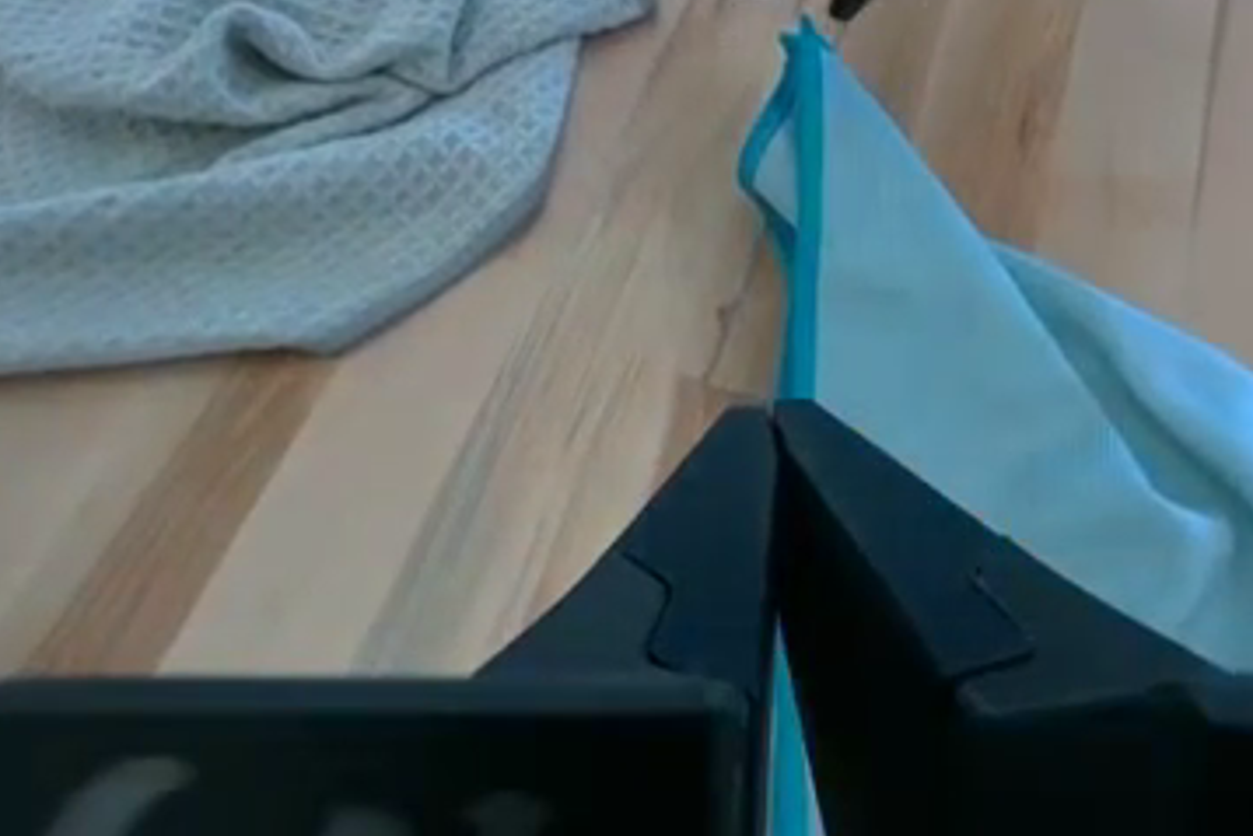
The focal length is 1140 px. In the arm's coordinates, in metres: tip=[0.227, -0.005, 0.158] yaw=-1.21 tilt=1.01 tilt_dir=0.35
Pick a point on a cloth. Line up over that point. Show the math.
Cloth: pixel (176, 106)
Where the gripper would land: (696, 832)
Gap right in the picture ≈ -0.153 m
Gap up in the picture ≈ 0.191 m
Picture right, in the arm's axes = (cos(yaw), sin(yaw)) = (cos(-1.21), sin(-1.21)) = (0.353, -0.936)
Picture up, in the arm's axes = (-sin(yaw), cos(yaw)) = (0.936, 0.353)
Move = gap right × picture right + gap up × picture up = -0.153 × (0.353, -0.936) + 0.191 × (0.936, 0.353) = (0.125, 0.211) m
Goal = tip + move = (0.227, -0.005) + (0.125, 0.211) = (0.352, 0.206) m
Distance to move = √(0.125² + 0.211²) = 0.245 m
Lined up to begin with (within 0.02 m)? 0.245 ≥ 0.02, so no
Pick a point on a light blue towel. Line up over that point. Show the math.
Light blue towel: pixel (1086, 424)
Where the gripper would land: (696, 832)
Gap right in the picture ≈ 0.099 m
Gap up in the picture ≈ 0.090 m
Picture right, in the arm's axes = (cos(yaw), sin(yaw)) = (cos(-1.21), sin(-1.21)) = (0.353, -0.936)
Picture up, in the arm's axes = (-sin(yaw), cos(yaw)) = (0.936, 0.353)
Move = gap right × picture right + gap up × picture up = 0.099 × (0.353, -0.936) + 0.090 × (0.936, 0.353) = (0.119, -0.061) m
Goal = tip + move = (0.227, -0.005) + (0.119, -0.061) = (0.346, -0.066) m
Distance to move = √(0.119² + (-0.061)²) = 0.134 m
Lined up to begin with (within 0.02 m)? 0.134 ≥ 0.02, so no
